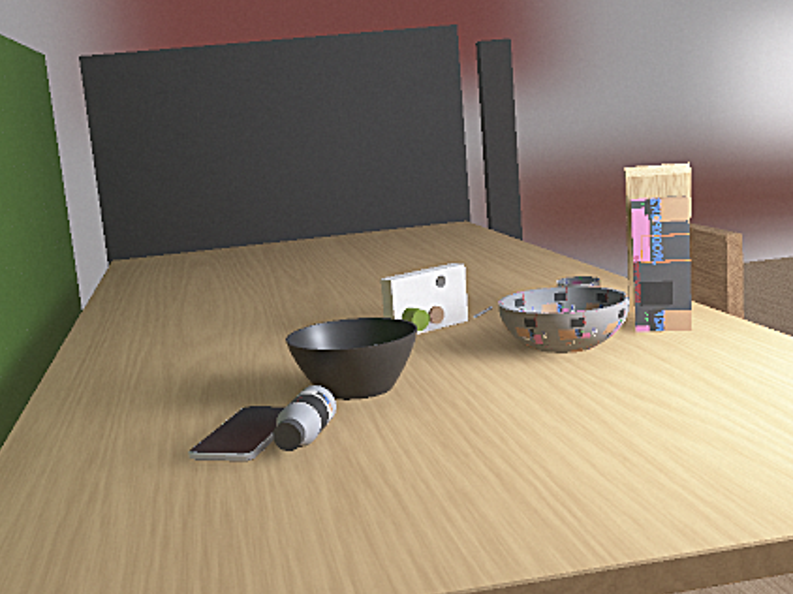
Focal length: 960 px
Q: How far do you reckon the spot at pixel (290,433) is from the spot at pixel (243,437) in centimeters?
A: 8
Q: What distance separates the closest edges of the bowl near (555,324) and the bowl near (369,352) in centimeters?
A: 14
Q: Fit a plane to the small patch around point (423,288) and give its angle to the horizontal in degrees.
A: 90
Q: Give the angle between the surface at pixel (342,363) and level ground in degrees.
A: 69
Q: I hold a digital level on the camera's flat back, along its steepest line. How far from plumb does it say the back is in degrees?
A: 11
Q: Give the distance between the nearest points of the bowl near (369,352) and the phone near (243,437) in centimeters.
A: 5
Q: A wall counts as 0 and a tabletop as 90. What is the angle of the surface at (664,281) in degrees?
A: 0
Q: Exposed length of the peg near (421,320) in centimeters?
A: 3
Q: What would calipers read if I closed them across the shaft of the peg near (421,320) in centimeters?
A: 3
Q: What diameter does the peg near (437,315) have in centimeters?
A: 3
